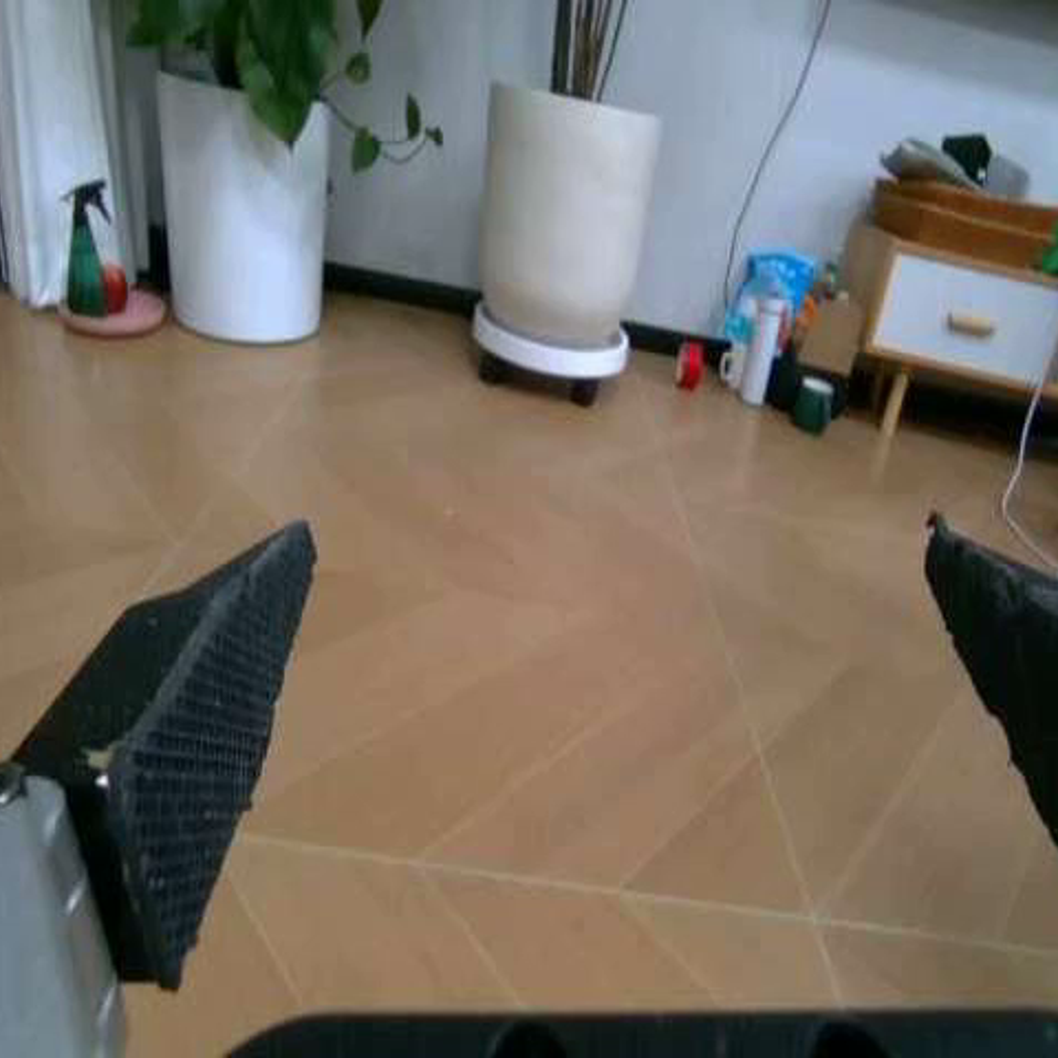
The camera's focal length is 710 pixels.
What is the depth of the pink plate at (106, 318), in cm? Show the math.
Physical span ≈ 20.3 cm
Edges: (70, 326), (164, 306)
Span in the image = √((164 - 70)² + (326 - 306)²) = 96 px
Depth = focal length · physical span / span in the image = 710 · 20.3 / 96 = 150.1 cm
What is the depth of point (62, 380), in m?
1.362
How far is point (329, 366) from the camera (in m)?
1.645
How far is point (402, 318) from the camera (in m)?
2.008
